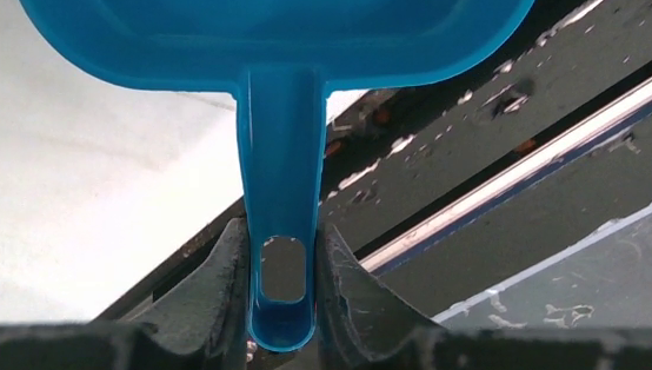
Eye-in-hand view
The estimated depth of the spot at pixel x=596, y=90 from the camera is 7.8 in.
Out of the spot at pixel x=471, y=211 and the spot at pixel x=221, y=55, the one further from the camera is the spot at pixel x=471, y=211.
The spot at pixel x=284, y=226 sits 5.2 in from the camera.
